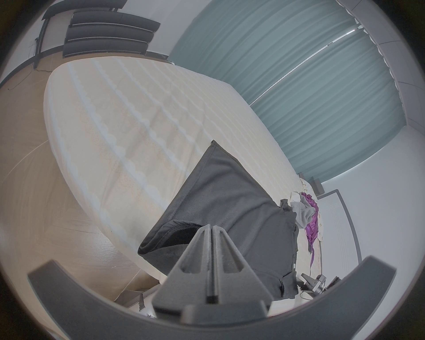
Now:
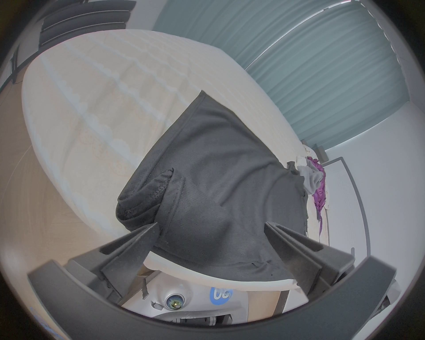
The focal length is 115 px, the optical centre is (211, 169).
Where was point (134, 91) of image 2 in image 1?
[162, 140]
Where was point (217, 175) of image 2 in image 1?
[220, 216]
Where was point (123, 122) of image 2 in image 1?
[155, 171]
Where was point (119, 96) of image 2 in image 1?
[150, 145]
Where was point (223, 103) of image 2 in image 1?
[229, 149]
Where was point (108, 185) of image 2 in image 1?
[144, 220]
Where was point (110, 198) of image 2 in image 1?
[145, 230]
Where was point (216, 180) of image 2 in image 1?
[219, 220]
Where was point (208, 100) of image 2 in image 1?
[218, 149]
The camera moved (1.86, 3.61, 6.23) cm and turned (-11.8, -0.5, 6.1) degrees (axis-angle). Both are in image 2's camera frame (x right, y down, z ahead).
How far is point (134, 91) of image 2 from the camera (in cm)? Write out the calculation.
In image 1: (162, 140)
Lens distortion: too large to triangulate
Estimated depth ≈ 14.3 cm
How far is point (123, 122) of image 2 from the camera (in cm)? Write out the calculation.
In image 1: (155, 171)
Lens distortion: too large to triangulate
Estimated depth ≈ 12.1 cm
